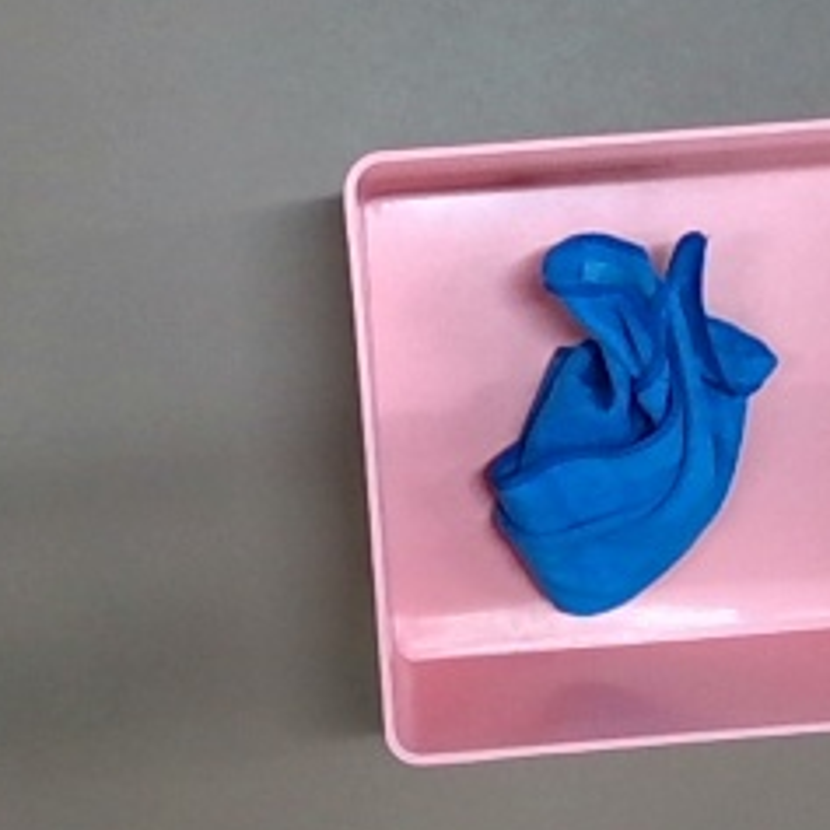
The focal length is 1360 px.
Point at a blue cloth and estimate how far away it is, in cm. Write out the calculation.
Pixel: (611, 485)
Opposite edges: (578, 614), (679, 239)
Size in pixels = sqrt((679 - 578)^2 + (614 - 239)^2) = 388 px
Real size: about 17.3 cm
Distance = focal length * real size / size in pixels = 1360 * 17.3 / 388 = 60.6 cm
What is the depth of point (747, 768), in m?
0.644
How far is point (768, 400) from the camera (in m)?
0.616
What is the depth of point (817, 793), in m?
0.646
